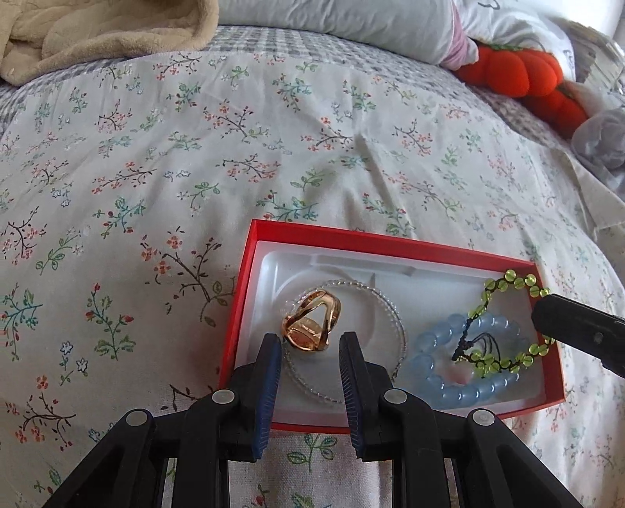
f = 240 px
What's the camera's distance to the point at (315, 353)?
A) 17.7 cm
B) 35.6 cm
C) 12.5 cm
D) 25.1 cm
C) 12.5 cm
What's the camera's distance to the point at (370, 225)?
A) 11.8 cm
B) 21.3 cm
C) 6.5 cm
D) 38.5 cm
B) 21.3 cm
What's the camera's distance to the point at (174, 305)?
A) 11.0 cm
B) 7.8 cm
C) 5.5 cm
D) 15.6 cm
D) 15.6 cm
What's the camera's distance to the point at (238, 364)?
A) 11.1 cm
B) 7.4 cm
A) 11.1 cm
